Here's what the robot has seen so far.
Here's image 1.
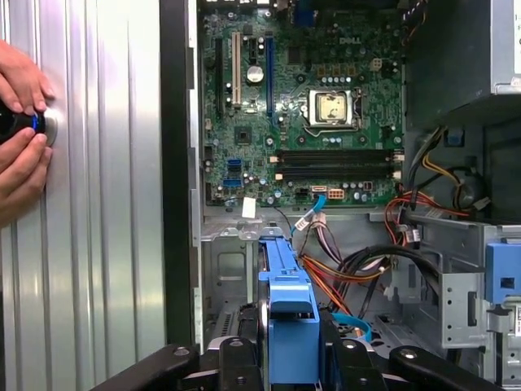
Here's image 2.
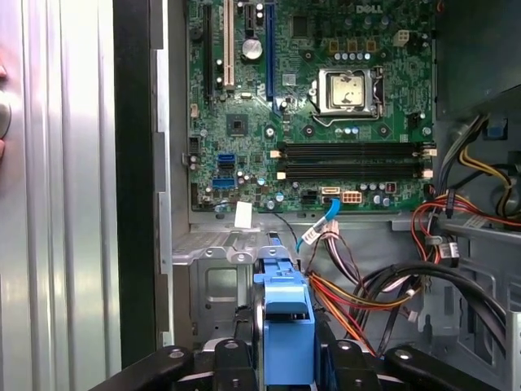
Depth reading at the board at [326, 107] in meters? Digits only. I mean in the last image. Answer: 0.320
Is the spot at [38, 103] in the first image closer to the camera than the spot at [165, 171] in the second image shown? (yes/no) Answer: No
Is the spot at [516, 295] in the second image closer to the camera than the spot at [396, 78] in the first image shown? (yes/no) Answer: Yes
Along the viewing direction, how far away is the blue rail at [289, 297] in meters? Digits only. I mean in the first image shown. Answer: 0.132
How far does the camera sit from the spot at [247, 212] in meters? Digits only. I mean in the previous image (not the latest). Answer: 0.344
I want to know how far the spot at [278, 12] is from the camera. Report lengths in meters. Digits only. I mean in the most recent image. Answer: 0.322
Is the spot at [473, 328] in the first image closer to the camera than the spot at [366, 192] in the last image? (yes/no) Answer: Yes
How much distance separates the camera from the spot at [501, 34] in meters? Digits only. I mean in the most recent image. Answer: 0.242
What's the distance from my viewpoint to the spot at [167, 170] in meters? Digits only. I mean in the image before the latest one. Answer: 0.241
